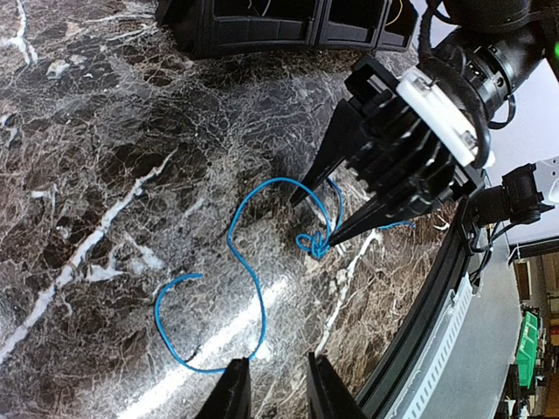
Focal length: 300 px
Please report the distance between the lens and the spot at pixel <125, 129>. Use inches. 6.4
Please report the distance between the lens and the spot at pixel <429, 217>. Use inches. 13.7
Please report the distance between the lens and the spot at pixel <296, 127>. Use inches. 9.6
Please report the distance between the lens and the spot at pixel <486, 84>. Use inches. 5.1
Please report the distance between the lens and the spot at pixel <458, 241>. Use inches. 15.6
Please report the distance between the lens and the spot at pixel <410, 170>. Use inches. 5.8
